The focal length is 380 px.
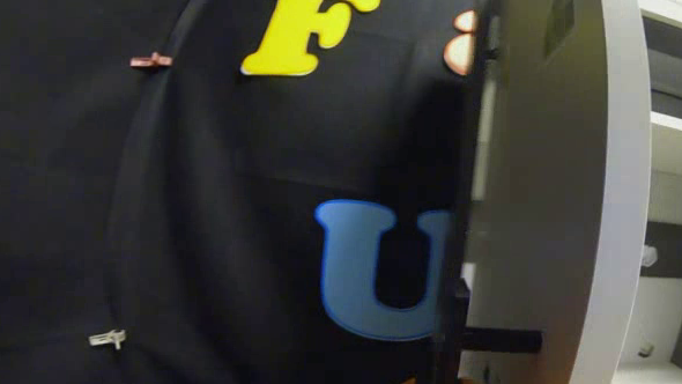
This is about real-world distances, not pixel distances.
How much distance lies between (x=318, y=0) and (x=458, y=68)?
40.7 cm

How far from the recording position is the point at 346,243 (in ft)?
2.397

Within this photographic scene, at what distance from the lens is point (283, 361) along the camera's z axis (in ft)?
2.456

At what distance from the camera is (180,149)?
792 mm

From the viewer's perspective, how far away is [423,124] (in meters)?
0.731

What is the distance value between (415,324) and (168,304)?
57.7cm

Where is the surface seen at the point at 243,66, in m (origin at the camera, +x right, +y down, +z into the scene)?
(-0.243, -0.330, 0.810)

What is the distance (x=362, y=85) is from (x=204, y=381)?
0.872 m

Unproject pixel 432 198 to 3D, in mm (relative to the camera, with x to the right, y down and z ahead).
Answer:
(179, 14, 709)

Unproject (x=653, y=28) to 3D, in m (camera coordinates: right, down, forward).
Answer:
(0.394, -0.271, 0.319)

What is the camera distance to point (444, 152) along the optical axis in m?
0.716

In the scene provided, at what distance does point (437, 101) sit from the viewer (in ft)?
2.407

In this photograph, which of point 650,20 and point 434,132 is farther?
point 434,132

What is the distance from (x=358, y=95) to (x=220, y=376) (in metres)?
0.803

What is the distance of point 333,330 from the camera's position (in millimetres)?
727

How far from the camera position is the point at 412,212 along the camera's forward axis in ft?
2.342

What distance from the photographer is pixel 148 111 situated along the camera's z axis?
0.777 metres

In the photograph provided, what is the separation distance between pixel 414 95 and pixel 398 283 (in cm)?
44.2

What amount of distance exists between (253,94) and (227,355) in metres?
0.674
